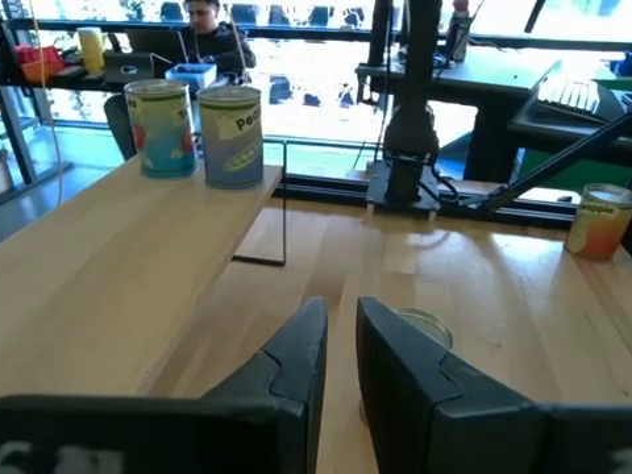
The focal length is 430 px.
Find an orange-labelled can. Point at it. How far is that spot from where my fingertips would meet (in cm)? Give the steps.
Where the fingertips would meet: pixel (339, 316), depth ~ 11.0 cm
Orange-labelled can: pixel (607, 206), depth ~ 58.7 cm
Ahead = object depth - fingertip depth = 58.7 - 11.0 = 47.7 cm
Right of the fingertips ~ 41.8 cm
Down from the fingertips ~ -6.8 cm
Straight-line distance = sqrt(ahead**2 + right**2 + down**2) = sqrt(47.7**2 + 41.8**2 + (-6.8)**2) = 63.8 cm
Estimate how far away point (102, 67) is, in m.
2.155
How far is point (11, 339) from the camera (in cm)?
26.8
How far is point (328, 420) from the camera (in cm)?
39.5
